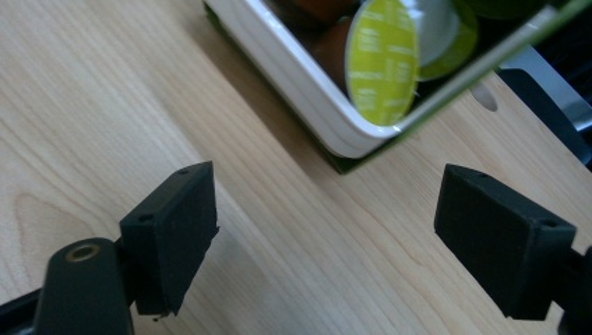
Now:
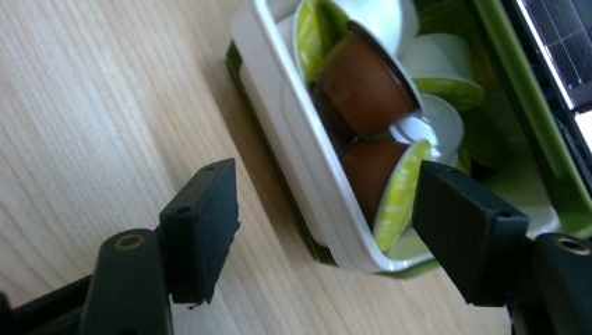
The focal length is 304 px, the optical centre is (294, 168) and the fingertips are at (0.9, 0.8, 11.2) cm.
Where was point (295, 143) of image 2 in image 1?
[262, 50]
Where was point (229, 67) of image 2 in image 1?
[211, 20]
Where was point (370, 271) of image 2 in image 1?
[374, 147]
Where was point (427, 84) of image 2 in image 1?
out of view
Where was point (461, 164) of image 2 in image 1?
[463, 24]
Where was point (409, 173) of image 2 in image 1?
[377, 33]
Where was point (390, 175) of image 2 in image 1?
[347, 36]
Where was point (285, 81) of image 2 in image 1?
out of view
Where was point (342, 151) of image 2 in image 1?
[314, 46]
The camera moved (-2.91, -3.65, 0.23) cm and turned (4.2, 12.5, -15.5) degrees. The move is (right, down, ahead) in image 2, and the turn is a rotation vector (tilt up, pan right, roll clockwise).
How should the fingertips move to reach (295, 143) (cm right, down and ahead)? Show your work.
In image 1: (262, 50)
Lens distortion: small
Without the rotation = (262, 50) rotated by (-4.2, -12.5, 15.5) degrees = (226, 58)
Disparity in y = 58 - 143 = -85 px
Pixels from centre = 58 - 168 = -110 px
Depth = (focal length × move down - pixels from centre × move ahead) / disparity = (304 × (-3.65) - (-110) × 0.23) / (-85) = (-1109.6 - (-25.3)) / (-85) = -1084.3 / (-85) = 12.8 cm
Right of the camera = (x - centre x) × depth / focal length = (295 - 294) × 12.8 / 304 = 0.0 cm
Down from the camera = (y - centre y) × depth / focal length = (143 - 168) × 12.8 / 304 = -1.1 cm
Offset = (right, down, depth) - fingertips = (0.0, -1.1, 12.8) - (0.9, 0.8, 11.2) = (-0.9, -1.9, 1.6) cm
Between the fingers? no
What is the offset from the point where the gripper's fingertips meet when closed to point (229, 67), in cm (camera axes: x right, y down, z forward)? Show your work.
In image 1: (211, 20)
Lens distortion: small
Without the rotation = (211, 20) rotated by (-4.2, -12.5, 15.5) degrees = (182, 11)
Disparity in y = 11 - 67 = -56 px
Pixels from centre = 11 - 168 = -157 px
Depth = (focal length × move down - pixels from centre × move ahead) / disparity = (304 × (-3.65) - (-157) × 0.23) / (-56) = (-1109.6 - (-36.11)) / (-56) = -1073.49 / (-56) = 19.2 cm
Right of the camera = (x - centre x) × depth / focal length = (229 - 294) × 19.2 / 304 = -4.1 cm
Down from the camera = (y - centre y) × depth / focal length = (67 - 168) × 19.2 / 304 = -6.4 cm
Offset = (right, down, depth) - fingertips = (-4.1, -6.4, 19.2) - (0.9, 0.8, 11.2) = (-5.0, -7.2, 8.0) cm
Between the fingers? no
